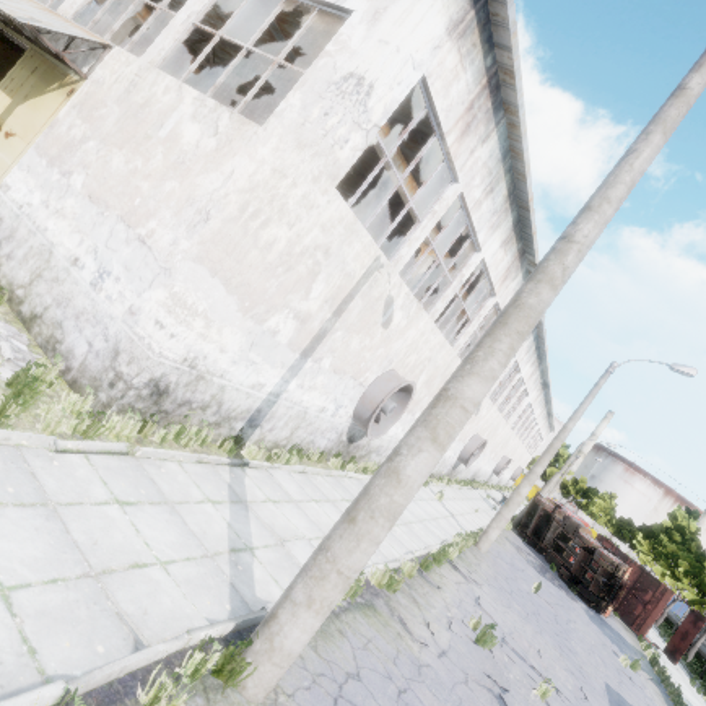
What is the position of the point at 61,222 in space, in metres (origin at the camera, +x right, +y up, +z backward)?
(-5.66, 2.57, -9.79)

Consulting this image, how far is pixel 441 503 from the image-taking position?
24304mm

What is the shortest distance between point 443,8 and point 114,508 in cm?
906

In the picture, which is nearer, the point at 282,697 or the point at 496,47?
the point at 282,697

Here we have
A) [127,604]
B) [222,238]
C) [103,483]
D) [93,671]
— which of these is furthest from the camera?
[222,238]

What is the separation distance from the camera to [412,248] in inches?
488

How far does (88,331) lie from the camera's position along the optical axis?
878 centimetres

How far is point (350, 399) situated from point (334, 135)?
27.4ft

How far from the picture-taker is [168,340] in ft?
26.9

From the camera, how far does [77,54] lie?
1115cm

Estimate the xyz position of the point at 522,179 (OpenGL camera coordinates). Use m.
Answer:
(4.78, 4.92, -14.22)

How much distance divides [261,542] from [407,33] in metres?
8.55

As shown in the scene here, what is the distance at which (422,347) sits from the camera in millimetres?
16842

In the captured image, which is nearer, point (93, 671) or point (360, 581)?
point (93, 671)

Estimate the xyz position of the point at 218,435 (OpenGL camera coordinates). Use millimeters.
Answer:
(-2764, -1623, -10942)

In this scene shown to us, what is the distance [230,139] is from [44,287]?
4401 millimetres

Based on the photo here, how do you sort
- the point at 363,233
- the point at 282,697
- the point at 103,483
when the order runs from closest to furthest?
the point at 282,697, the point at 103,483, the point at 363,233

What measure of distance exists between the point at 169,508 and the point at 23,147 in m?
8.76

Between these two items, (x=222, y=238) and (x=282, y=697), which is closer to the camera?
(x=282, y=697)

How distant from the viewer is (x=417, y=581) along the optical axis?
1247 centimetres

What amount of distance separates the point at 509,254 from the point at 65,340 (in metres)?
14.2

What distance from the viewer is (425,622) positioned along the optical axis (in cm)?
1069

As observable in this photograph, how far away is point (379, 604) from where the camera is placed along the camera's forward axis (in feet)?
32.5
